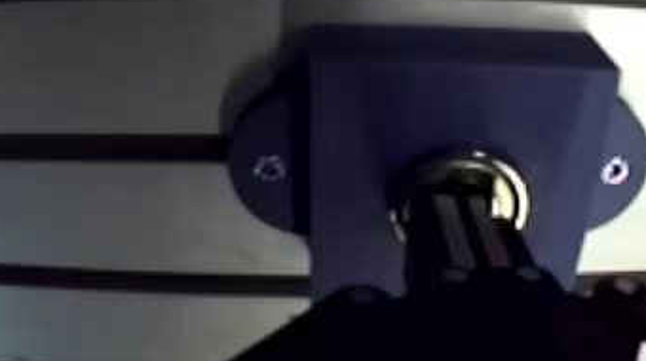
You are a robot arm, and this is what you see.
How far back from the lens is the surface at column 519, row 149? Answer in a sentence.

That's 6.8 in.

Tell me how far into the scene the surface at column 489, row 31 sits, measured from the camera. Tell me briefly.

Approximately 7.1 in.

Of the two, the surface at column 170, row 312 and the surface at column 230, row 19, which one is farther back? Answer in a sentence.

The surface at column 170, row 312 lies farther out.

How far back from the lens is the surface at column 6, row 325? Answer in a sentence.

That's 9.6 in.

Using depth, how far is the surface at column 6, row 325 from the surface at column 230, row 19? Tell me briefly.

5.7 in

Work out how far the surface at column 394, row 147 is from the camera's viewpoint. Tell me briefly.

Somewhere near 6.8 in.

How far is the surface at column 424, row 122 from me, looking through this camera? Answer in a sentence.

Its depth is about 6.7 in.

